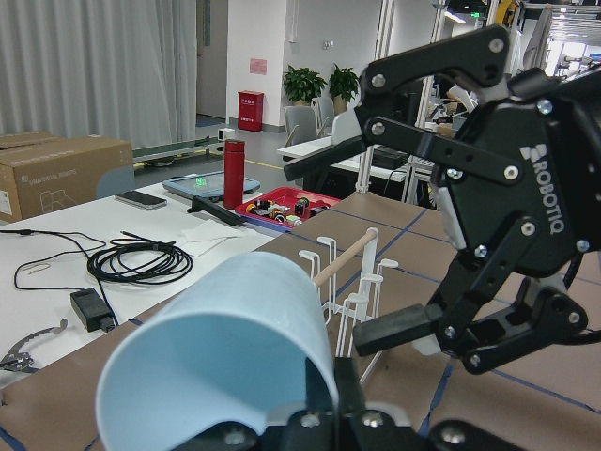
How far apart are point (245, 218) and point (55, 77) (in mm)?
2933

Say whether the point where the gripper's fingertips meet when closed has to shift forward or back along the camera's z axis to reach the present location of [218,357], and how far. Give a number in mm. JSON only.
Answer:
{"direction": "forward", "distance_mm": 36}

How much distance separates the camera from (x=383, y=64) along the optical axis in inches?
6.61

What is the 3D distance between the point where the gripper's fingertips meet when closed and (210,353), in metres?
0.063

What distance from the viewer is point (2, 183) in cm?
251.0

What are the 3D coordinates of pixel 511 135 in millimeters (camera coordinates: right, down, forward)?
(82, -36, 171)

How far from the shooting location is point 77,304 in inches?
32.16

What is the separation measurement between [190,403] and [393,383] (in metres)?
0.522

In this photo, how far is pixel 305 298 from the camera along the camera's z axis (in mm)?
170

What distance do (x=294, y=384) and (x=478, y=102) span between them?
5.75 inches

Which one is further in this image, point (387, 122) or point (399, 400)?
point (399, 400)

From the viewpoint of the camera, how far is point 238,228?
1.278m

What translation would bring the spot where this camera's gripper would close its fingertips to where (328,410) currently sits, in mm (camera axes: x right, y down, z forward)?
(-5, -6, -38)

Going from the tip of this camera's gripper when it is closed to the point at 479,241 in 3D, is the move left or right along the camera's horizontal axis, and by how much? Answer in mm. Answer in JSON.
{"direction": "right", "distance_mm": 61}

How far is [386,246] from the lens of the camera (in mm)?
1089

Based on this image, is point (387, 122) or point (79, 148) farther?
point (79, 148)

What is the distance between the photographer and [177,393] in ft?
0.551

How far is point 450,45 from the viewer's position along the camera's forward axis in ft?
0.542

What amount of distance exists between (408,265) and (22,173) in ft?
7.899

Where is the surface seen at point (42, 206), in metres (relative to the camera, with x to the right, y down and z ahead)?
(-1.581, -0.129, 2.643)

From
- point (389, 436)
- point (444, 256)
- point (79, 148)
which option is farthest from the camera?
point (79, 148)

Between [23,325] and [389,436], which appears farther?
[23,325]

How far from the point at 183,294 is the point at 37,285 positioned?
0.921 metres

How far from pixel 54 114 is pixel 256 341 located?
386.6 cm

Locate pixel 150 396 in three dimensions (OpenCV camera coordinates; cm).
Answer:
(-5.5, 6.1, 15.6)

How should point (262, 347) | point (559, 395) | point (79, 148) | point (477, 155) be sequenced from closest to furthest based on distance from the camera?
point (477, 155)
point (262, 347)
point (559, 395)
point (79, 148)

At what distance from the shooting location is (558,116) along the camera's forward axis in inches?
6.67
